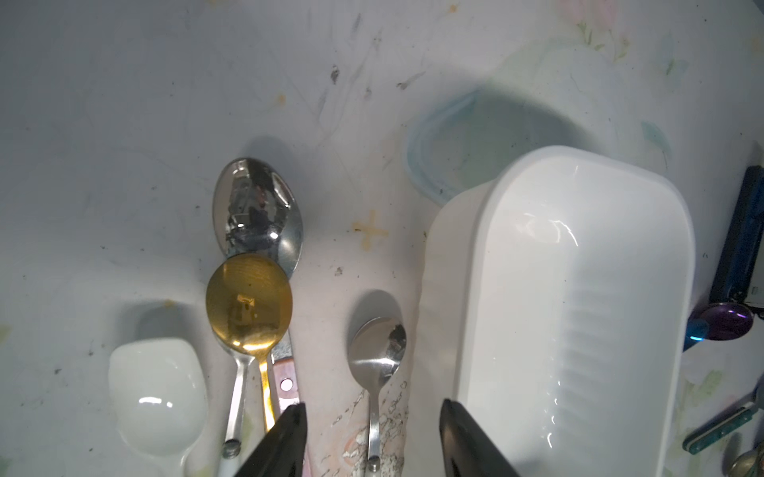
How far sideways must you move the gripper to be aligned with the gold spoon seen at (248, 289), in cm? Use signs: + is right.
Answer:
-6.2
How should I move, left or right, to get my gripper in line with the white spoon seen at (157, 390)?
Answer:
left
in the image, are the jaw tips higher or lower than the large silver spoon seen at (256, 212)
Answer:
lower
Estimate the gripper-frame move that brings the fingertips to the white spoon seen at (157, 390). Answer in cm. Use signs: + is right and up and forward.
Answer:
-10.2, -2.3, 2.1
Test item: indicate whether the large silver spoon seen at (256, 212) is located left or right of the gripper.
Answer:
left
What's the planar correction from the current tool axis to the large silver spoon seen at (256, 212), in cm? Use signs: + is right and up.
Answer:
-5.4, 4.7
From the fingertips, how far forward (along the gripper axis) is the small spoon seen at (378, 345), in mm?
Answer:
48
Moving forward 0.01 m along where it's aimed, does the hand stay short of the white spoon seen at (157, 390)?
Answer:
yes
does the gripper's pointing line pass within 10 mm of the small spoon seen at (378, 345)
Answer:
no
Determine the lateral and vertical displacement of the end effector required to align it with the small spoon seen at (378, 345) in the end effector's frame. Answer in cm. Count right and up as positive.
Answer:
0.1, -2.4
